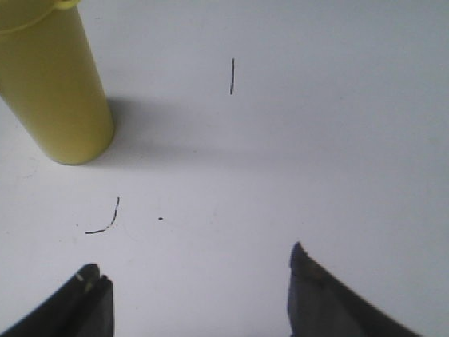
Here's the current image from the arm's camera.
1. to reach the yellow bottle seen at x=27, y=44 do the jaws go right? True or false?
False.
2. Looking at the wrist camera feed, what's the up/down separation between the yellow bottle seen at x=27, y=44 and the gripper's pointing line? Give it in centimeters.
Up 6.6 cm.
3. Estimate how much forward motion is left before the fingertips come level with the yellow bottle seen at x=27, y=44. Give it in centimeters.
Roughly 10.6 cm.
